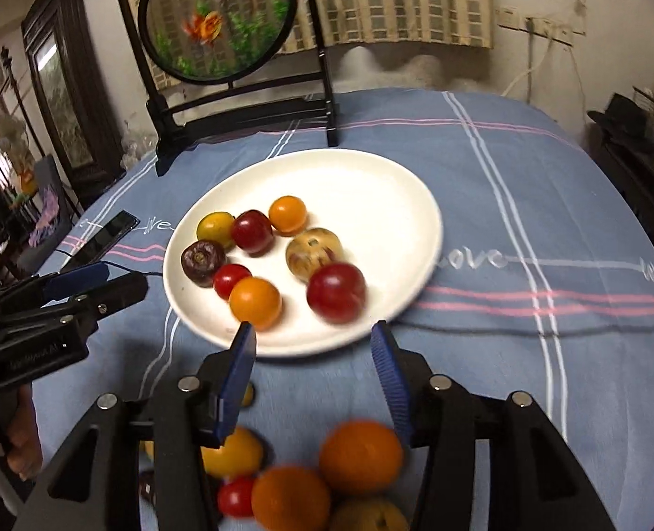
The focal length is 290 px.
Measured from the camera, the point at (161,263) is 0.268 metres away.
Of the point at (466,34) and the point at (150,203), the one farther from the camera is the point at (466,34).
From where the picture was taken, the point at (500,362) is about 0.163 metres away.
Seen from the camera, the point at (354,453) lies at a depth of 0.122 metres.
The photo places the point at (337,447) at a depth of 0.127 metres.
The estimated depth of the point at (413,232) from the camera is 0.237 metres.
